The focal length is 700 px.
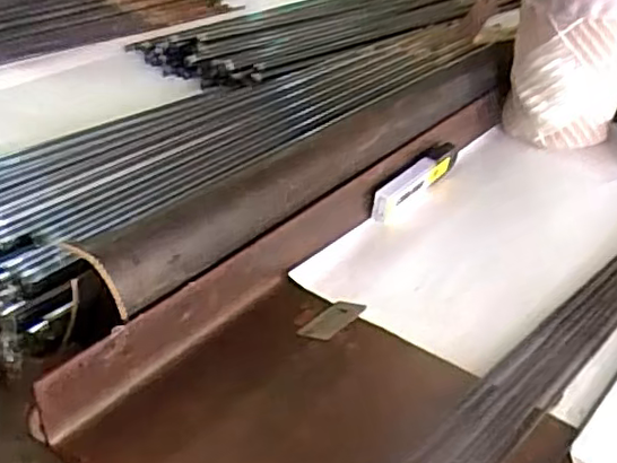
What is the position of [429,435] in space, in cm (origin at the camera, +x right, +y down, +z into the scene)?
(6.3, 10.6, 37.1)

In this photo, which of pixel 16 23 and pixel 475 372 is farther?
pixel 16 23

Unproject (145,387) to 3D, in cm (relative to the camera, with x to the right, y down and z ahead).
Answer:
(-9.0, 8.6, 38.5)

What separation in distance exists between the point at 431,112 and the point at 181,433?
0.362 m

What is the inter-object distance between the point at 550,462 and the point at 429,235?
20.2 centimetres

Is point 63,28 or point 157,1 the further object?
point 157,1

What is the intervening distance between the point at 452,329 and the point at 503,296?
0.178 ft

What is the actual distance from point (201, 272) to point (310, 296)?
8.6 cm

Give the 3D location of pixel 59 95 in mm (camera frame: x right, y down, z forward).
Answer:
(-274, -150, 750)

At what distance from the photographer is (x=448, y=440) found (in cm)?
37.0

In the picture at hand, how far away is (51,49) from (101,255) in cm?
58.8

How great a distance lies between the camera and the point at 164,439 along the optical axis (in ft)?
1.177

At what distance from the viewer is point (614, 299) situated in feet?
1.576

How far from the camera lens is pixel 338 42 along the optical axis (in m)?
0.914

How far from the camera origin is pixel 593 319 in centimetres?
46.1

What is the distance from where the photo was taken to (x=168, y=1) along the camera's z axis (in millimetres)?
1035

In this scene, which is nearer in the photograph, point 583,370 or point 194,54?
point 583,370

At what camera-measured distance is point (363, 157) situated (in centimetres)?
53.4

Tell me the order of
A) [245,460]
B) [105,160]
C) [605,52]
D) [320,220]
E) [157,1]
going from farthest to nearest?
[157,1], [105,160], [605,52], [320,220], [245,460]

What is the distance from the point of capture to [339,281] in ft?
1.551

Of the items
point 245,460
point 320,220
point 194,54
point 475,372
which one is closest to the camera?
point 245,460

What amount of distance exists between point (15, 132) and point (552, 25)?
0.513m

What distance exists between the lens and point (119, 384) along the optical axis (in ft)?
1.220
